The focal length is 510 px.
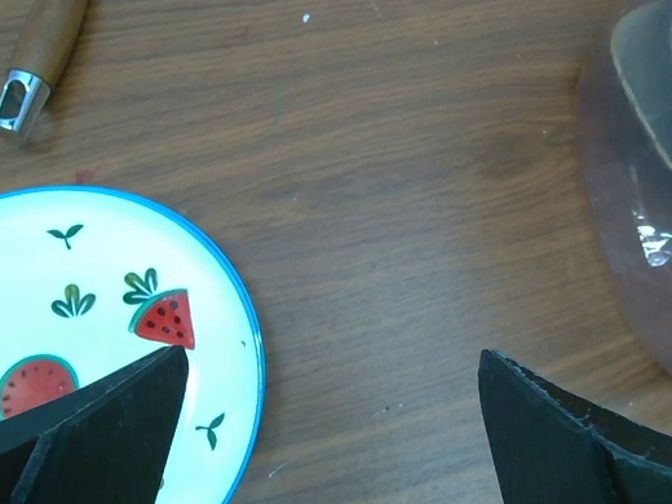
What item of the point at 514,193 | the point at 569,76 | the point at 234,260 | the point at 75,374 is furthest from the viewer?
the point at 569,76

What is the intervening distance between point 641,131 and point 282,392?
270 mm

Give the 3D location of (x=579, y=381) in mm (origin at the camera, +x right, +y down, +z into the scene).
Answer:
(144, 77, 287)

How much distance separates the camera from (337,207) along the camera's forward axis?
30.7 cm

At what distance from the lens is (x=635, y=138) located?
0.313 meters

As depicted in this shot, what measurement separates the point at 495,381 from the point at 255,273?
7.44 inches

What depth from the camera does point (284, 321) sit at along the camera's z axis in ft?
0.939

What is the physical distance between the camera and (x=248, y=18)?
338 millimetres

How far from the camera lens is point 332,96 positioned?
0.327 m

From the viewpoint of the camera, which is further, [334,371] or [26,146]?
[26,146]

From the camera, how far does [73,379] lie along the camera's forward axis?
0.254 metres

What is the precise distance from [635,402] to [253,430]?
22.3 cm

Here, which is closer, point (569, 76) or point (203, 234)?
point (203, 234)

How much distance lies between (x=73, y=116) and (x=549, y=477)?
0.321 m

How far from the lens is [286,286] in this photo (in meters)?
0.292

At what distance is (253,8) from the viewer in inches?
13.40

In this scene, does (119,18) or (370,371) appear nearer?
(370,371)

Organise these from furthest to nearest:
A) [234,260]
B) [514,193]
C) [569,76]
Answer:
[569,76]
[514,193]
[234,260]

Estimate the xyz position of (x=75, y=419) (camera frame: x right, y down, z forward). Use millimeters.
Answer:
(-47, 30, 91)

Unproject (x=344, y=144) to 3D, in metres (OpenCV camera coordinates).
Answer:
(0.005, -0.067, 0.318)

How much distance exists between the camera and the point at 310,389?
0.277 meters

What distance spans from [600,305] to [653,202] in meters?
0.080

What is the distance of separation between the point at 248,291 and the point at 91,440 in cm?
19.6
